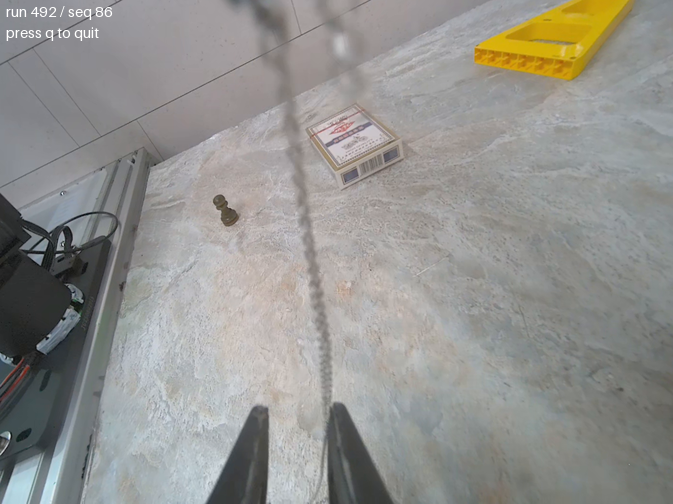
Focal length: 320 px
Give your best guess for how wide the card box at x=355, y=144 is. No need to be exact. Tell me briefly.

63 mm wide.

